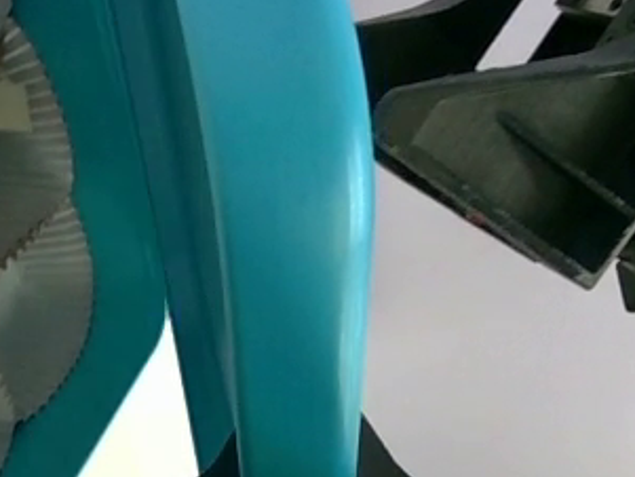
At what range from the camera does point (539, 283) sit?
0.804 m

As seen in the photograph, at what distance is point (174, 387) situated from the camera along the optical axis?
0.463 m

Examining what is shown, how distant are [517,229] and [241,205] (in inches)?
6.98

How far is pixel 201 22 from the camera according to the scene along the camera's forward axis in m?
0.065

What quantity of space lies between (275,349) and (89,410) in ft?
0.741

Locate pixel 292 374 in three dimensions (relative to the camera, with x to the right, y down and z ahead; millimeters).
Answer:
(-2, 11, 69)

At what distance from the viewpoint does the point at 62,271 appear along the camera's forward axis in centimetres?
31.1

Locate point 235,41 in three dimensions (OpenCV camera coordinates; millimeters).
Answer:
(-6, -15, 65)

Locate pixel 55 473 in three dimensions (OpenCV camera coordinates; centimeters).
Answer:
(-8.1, 7.3, 25.2)

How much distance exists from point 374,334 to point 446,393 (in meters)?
0.109

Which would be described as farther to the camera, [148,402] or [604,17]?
[148,402]

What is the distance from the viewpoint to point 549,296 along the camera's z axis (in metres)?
0.809

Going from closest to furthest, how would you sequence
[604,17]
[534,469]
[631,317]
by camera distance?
[604,17] < [631,317] < [534,469]

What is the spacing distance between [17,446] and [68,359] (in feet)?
0.132

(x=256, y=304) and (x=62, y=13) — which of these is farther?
(x=62, y=13)

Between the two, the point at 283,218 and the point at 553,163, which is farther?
the point at 553,163

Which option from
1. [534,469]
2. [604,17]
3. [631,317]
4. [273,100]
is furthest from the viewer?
[534,469]

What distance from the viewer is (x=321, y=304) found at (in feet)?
0.219

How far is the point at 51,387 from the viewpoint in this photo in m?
0.285

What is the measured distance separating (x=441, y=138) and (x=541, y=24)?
492mm

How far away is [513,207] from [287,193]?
0.588 feet

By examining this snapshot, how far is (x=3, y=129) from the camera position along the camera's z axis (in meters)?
0.265

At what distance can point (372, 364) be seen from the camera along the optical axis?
2.989 ft
